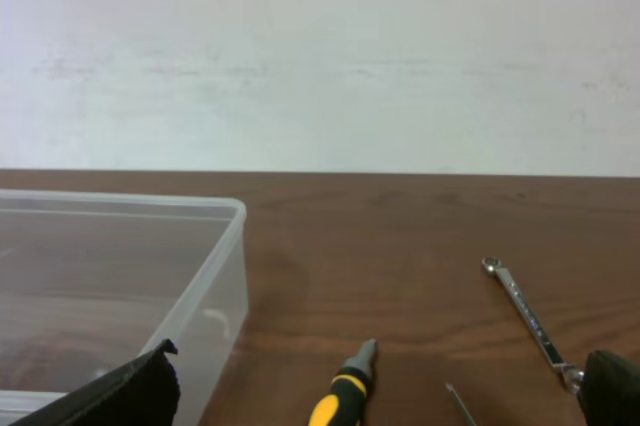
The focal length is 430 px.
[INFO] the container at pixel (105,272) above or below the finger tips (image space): above
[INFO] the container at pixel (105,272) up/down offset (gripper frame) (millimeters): down: 110
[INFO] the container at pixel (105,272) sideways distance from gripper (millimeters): left: 232
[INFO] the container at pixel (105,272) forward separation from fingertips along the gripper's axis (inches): 9.4
